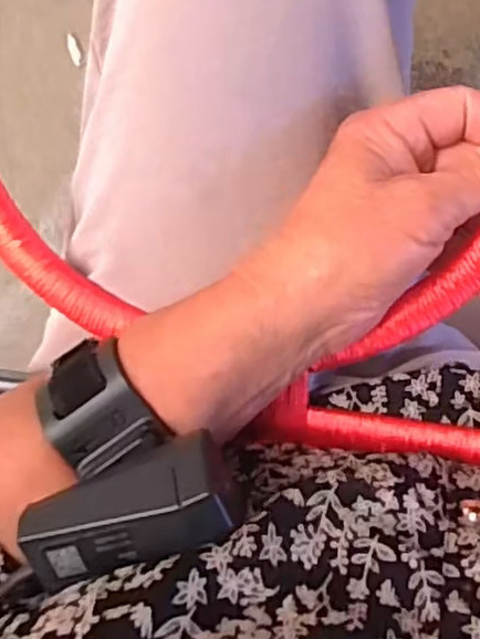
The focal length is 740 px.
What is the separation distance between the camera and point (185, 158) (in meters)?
0.303

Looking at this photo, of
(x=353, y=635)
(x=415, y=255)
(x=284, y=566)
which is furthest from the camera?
(x=415, y=255)

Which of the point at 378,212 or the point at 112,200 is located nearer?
the point at 378,212

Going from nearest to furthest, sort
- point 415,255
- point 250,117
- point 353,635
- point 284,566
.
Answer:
point 353,635 → point 284,566 → point 415,255 → point 250,117

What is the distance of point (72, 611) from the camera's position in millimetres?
227

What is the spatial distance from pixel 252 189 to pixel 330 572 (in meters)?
0.152

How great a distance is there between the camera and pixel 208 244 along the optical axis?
0.311 meters

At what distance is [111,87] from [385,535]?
0.692 ft

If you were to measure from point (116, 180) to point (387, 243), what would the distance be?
0.124 meters

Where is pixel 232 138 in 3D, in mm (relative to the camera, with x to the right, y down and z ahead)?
(-2, -74, 297)

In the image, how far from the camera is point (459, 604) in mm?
229

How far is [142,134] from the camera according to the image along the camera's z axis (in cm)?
30.9

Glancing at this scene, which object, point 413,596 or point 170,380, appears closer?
point 413,596

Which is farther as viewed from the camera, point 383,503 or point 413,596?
point 383,503

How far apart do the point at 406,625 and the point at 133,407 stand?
117 mm

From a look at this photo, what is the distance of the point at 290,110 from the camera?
301 mm

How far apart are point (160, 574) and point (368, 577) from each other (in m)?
0.066

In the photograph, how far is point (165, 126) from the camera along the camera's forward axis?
30.4cm

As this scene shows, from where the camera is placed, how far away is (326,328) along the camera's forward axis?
274mm

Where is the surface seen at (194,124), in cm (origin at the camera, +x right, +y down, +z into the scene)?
(-1.8, -8.1, 30.0)

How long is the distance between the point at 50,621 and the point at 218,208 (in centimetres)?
16.1

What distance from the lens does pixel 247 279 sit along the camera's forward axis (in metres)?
0.272

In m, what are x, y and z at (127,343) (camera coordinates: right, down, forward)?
(-0.041, 0.008, 0.282)
